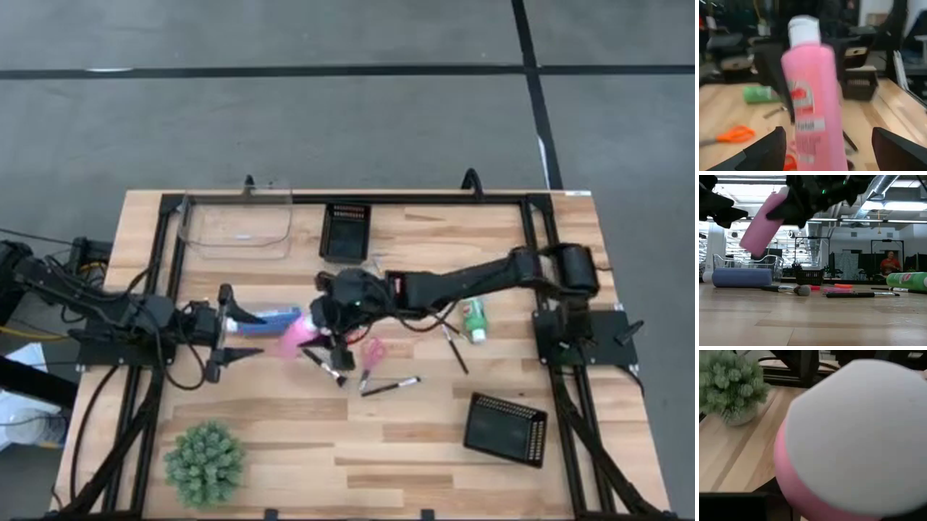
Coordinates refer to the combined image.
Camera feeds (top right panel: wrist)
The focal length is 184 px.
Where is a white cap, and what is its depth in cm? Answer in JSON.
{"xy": [803, 29], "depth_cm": 15.6}
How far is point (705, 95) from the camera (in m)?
0.598
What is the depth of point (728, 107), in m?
0.523
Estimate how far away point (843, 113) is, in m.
0.484
